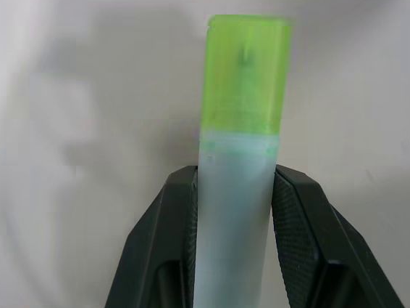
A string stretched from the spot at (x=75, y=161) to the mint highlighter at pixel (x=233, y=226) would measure 0.107 metres.
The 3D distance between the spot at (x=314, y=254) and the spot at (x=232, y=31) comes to 0.062 metres.
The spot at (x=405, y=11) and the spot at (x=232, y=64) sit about 0.084 metres from each other.
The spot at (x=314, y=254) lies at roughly 0.060 metres from the camera.
